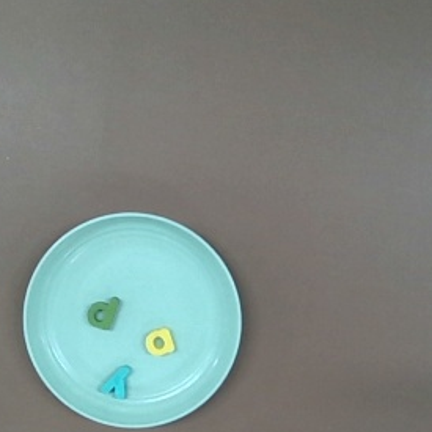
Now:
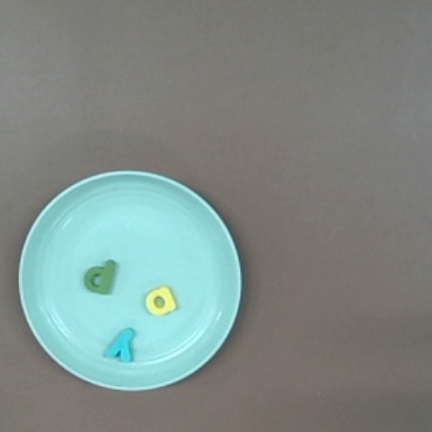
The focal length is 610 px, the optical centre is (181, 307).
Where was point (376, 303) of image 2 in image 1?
[370, 365]
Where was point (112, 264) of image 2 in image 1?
[116, 301]
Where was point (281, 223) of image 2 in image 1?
[285, 278]
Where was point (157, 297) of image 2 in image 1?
[157, 338]
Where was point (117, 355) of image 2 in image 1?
[111, 391]
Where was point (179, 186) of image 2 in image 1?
[190, 232]
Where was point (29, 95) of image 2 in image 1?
[54, 130]
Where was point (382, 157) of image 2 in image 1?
[388, 225]
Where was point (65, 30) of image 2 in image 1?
[95, 73]
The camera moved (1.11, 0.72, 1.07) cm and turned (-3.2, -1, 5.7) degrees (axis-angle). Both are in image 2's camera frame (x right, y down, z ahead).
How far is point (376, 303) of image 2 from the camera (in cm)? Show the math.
Match in image 1: (370, 365)
Lens distortion: small
With the camera's turn undone = (370, 365) rotated by (3.2, 1, -5.7) degrees = (384, 311)
Disparity in x = 384 - 376 = 8 px, too small to triangulate
Depth: about 56.4 cm
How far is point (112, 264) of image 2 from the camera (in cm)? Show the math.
Match in image 1: (116, 301)
Lens distortion: small
With the camera's turn undone = (116, 301) rotated by (3.2, 1, -5.7) degrees = (125, 273)
Disparity in x = 125 - 112 = 13 px
Pixels from centre = 125 - 181 = -56 px
Depth = (focal length * move right - pixels from centre * move ahead) / disparity = (610 * 1.11 - (-56) * 1.07) / 13 = (677.1 - (-59.92)) / 13 = 737.02 / 13 = 56.7 cm
